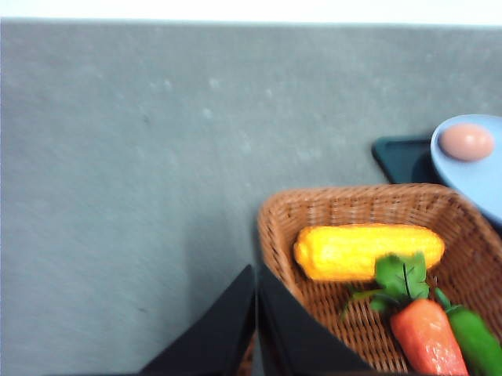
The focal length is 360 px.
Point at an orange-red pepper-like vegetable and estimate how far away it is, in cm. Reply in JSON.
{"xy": [422, 330], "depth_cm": 25.3}
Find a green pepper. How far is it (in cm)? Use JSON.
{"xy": [480, 346], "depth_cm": 25.3}
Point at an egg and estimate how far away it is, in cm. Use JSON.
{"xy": [466, 141], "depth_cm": 46.0}
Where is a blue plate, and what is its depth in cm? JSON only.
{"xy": [476, 179], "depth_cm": 44.8}
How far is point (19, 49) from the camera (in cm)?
54.7
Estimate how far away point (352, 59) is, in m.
0.640
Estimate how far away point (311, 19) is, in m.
0.717
